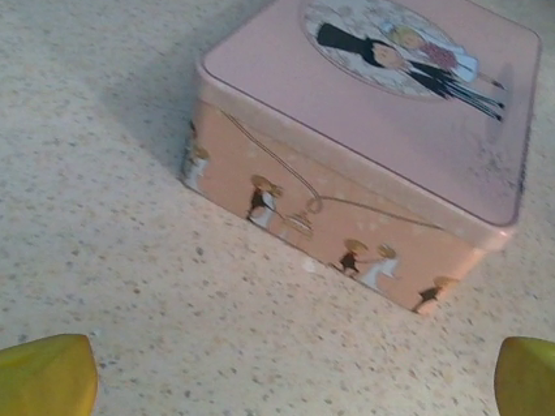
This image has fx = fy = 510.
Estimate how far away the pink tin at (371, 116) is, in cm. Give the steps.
Actual size ≈ 17.5 cm
Edges: (226, 38), (522, 199)
Size in the image = √((522 - 226)² + (199 - 38)²) = 337 px
Distance from the camera = focal length × actual size / size in the image = 510 × 17.5 / 337 = 26.5 cm
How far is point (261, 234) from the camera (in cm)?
30.1
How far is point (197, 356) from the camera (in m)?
0.242
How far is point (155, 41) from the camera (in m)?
0.402
